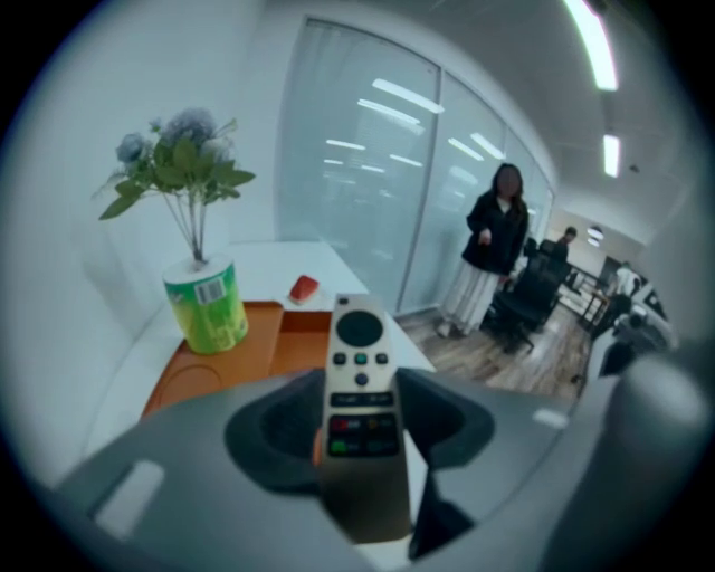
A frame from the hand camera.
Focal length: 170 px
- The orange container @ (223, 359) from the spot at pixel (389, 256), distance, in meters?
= 1.30
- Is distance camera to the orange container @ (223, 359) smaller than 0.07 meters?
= no
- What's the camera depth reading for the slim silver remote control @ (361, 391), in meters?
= 0.09
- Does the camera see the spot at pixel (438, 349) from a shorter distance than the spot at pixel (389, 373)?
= no
